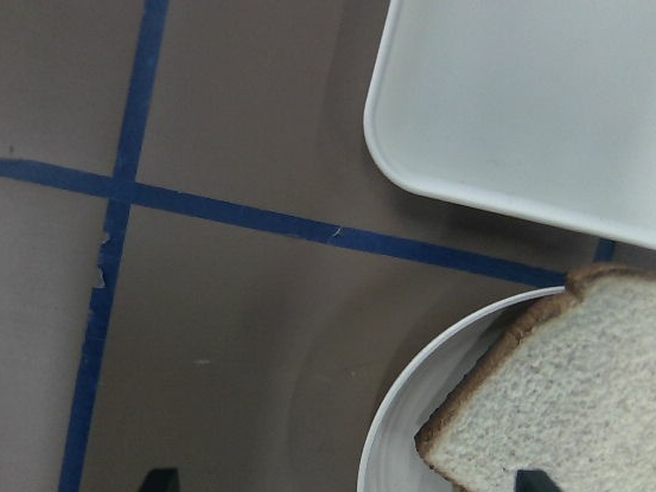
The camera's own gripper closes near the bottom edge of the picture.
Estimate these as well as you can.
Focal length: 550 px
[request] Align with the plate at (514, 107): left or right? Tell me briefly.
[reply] From what I can see, right.
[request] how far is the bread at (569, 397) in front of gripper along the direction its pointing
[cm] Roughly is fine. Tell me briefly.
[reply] Approximately 9 centimetres.
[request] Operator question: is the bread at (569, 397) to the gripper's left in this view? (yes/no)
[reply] No.
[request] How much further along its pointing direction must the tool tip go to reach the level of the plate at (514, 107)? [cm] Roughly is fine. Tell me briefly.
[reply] Close to 11 centimetres.
